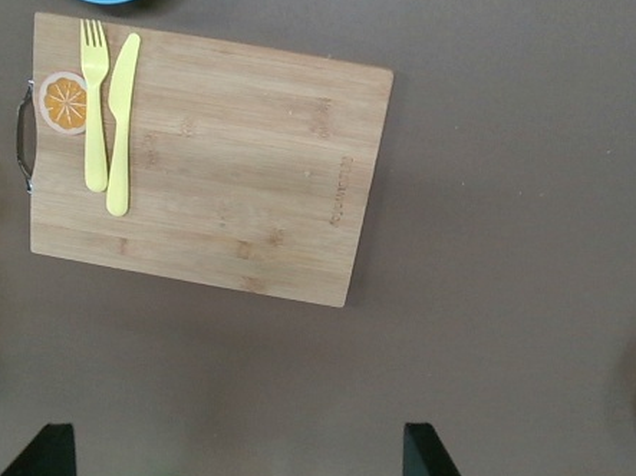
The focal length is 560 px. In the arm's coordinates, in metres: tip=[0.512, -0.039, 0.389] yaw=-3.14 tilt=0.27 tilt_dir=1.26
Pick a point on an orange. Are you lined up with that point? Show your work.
Orange: pixel (62, 93)
Spot straight below the gripper: (298, 153)
Error right in the image: about -0.220 m
Error up in the image: about 0.057 m
Image right, in the arm's axes = (cos(yaw), sin(yaw)) = (cos(-3.14), sin(-3.14)) = (-1.000, -0.002)
Image up, in the arm's axes = (-sin(yaw), cos(yaw)) = (0.002, -1.000)
Move = error right * image right + error up * image up = -0.220 * (-1.000, -0.002) + 0.057 * (0.002, -1.000) = (0.220, -0.057) m
Goal = tip + move = (0.512, -0.039) + (0.220, -0.057) = (0.732, -0.096) m
Length of the move = sqrt(0.220^2 + (-0.057)^2) = 0.227 m
Lined up (within 0.02 m)? 0.227 >= 0.02, so no
